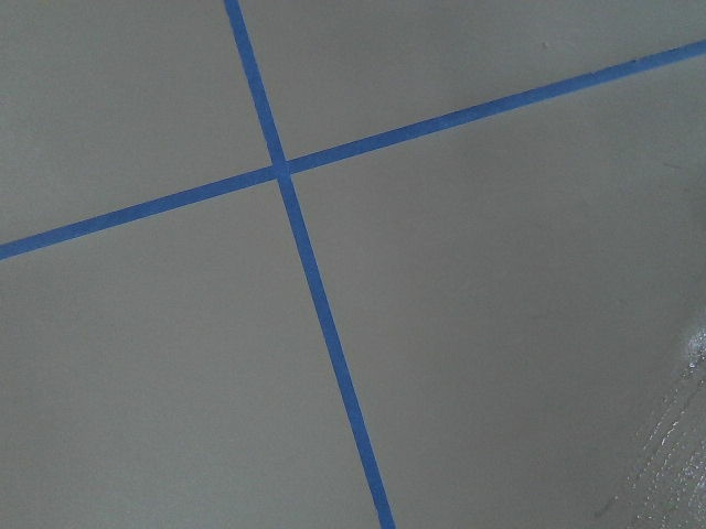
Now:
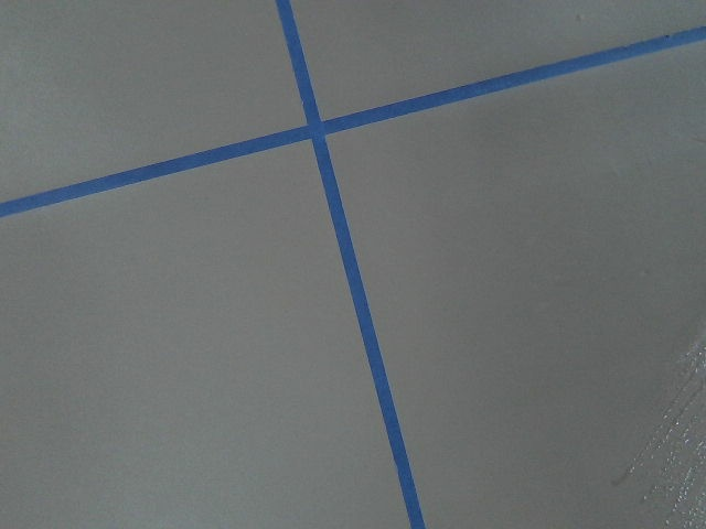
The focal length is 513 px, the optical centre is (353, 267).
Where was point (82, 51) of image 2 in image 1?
[35, 97]
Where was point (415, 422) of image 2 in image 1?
[394, 463]
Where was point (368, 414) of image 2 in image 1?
[346, 458]
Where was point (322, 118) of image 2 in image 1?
[287, 157]
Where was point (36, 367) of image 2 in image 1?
[3, 424]
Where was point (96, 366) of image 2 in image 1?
[64, 421]
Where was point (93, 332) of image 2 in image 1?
[59, 386]
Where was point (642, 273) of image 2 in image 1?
[617, 302]
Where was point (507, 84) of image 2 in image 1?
[474, 116]
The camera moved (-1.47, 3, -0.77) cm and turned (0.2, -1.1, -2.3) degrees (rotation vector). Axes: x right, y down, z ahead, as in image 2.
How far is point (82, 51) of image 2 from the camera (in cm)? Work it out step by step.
Match in image 1: (35, 97)
Lens distortion: small
Without the rotation = (35, 97) rotated by (-0.2, 1.1, 2.3) degrees = (56, 89)
Shift in y = 89 - 51 = 38 px
Pixels from centre = 89 - 267 = -178 px
Depth = (focal length * move down - pixels from centre * move ahead) / shift = (513 * 3 - (-178) * (-0.77)) / 38 = (1539 - 137.06) / 38 = 1401.94 / 38 = 36.9 cm
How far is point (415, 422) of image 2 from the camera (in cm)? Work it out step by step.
Match in image 1: (394, 463)
Lens distortion: small
Without the rotation = (394, 463) rotated by (-0.2, 1.1, 2.3) degrees = (396, 467)
Shift in y = 467 - 422 = 45 px
Pixels from centre = 467 - 267 = 200 px
Depth = (focal length * move down - pixels from centre * move ahead) / shift = (513 * 3 - 200 * (-0.77)) / 45 = (1539 - (-154)) / 45 = 1693 / 45 = 37.6 cm
